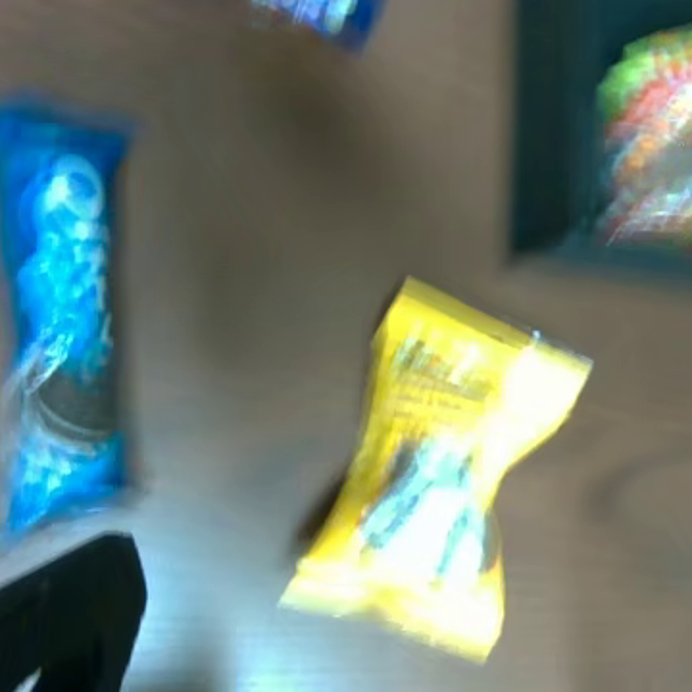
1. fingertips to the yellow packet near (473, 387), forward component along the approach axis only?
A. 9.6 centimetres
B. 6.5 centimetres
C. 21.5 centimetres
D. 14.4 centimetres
C
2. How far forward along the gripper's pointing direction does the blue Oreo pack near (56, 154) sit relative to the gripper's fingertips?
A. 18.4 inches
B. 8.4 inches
B
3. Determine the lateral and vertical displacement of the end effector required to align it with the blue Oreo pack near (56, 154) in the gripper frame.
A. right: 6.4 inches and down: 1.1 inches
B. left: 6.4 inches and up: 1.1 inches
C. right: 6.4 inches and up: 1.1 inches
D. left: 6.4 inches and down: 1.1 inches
B
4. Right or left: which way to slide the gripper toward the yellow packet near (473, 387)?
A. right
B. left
A
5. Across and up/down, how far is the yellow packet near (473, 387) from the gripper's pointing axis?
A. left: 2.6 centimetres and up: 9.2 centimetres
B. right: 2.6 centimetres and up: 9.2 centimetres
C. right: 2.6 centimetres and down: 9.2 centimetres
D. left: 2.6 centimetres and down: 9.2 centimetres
C
